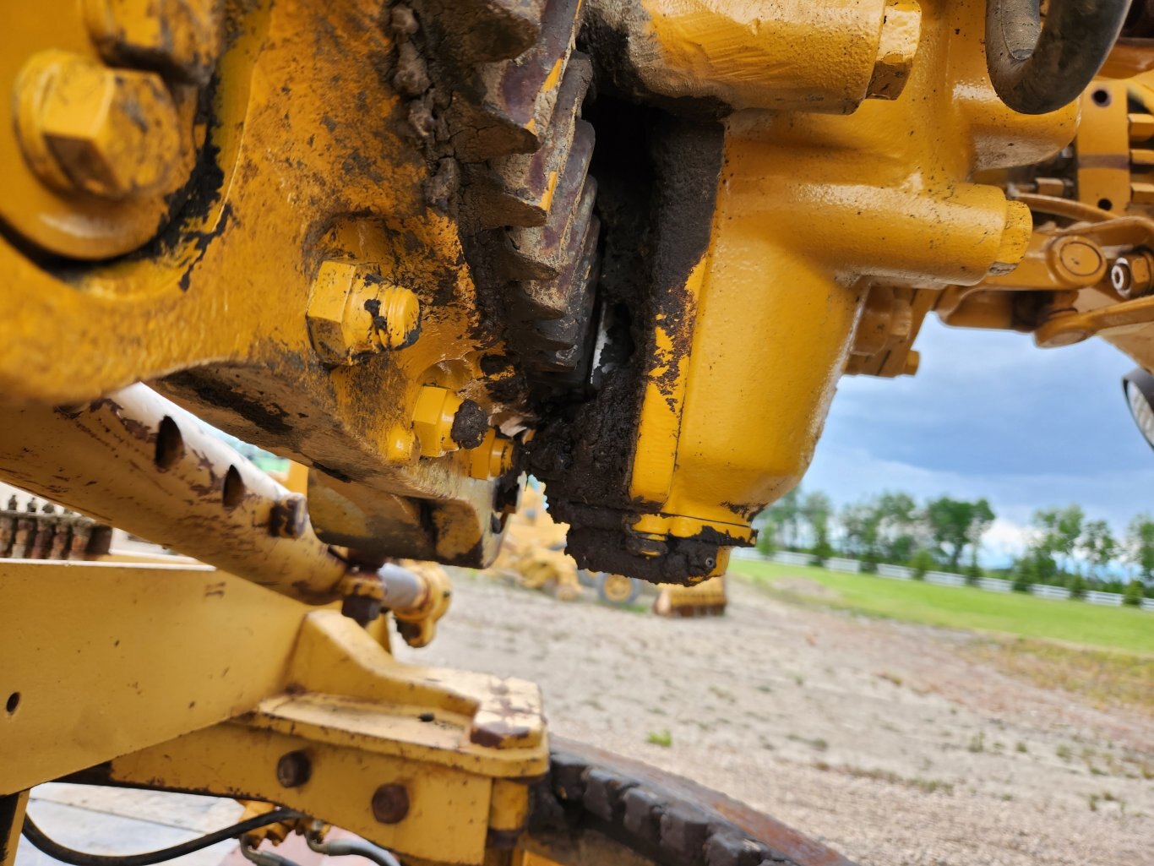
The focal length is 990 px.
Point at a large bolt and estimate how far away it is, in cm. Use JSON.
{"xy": [96, 126], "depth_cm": 27.3}
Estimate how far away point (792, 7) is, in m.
0.398
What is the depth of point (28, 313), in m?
0.276
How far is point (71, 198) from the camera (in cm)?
28.1
